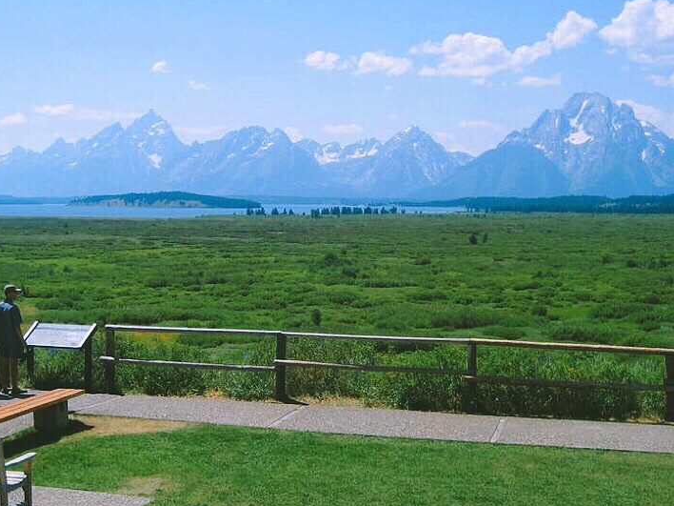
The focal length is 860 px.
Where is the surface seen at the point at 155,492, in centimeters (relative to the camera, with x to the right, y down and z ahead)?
(-149, 197, 703)

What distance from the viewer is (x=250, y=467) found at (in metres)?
7.77

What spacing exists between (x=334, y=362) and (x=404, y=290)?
96.8 feet

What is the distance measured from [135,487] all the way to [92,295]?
3225 centimetres

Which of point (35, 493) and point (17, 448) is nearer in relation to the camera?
point (35, 493)

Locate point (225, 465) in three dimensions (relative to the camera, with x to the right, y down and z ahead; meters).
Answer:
(-1.02, 1.93, 7.82)

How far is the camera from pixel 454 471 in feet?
25.4

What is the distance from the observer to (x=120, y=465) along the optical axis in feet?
25.4

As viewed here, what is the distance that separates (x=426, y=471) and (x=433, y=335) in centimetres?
1973

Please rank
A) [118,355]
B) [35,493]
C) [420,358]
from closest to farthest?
[35,493]
[118,355]
[420,358]

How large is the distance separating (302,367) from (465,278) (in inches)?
1398

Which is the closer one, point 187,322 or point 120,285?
point 187,322

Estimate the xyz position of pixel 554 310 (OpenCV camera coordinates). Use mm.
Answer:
(8321, 2191, 33790)

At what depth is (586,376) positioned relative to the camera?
11.2 metres

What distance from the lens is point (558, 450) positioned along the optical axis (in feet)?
28.2

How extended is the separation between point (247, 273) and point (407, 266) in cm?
1142

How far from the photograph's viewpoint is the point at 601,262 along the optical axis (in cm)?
5756

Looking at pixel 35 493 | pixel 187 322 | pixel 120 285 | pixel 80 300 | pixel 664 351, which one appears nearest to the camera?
pixel 35 493

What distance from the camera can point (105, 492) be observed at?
6995mm

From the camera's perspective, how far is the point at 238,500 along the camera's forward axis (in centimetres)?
683

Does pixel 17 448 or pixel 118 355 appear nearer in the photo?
pixel 17 448

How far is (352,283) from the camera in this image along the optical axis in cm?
4430

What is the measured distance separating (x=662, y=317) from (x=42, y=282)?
97.6 ft
